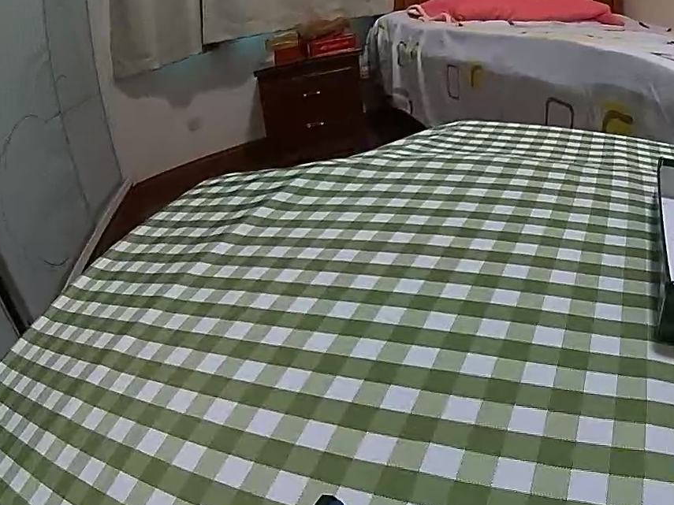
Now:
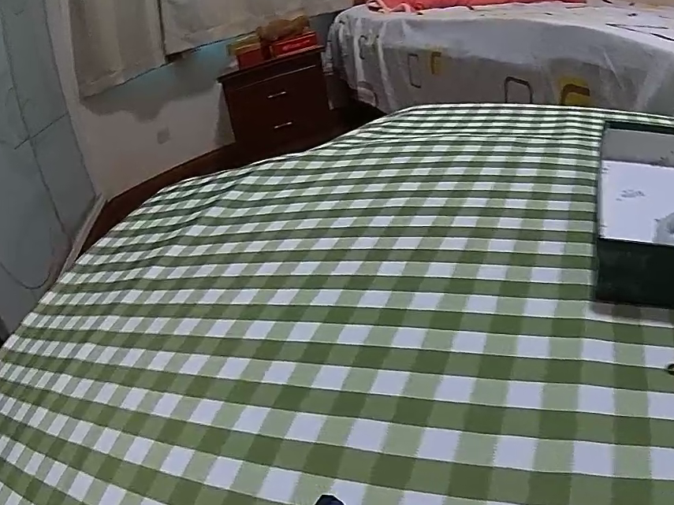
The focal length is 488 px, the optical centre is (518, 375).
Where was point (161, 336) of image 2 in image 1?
[210, 337]
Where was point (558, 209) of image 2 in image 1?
[615, 245]
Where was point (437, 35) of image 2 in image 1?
[478, 48]
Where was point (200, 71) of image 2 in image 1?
[236, 63]
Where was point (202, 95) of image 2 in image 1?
[237, 88]
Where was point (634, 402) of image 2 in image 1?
out of view
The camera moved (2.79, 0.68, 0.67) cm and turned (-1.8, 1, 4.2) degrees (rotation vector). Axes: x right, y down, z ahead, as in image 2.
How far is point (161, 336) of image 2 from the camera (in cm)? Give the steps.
Match in image 1: (210, 337)
Lens distortion: too large to triangulate
Depth ≈ 23.4 cm
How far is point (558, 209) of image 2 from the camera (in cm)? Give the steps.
Match in image 1: (615, 245)
Lens distortion: too large to triangulate
Depth ≈ 31.6 cm
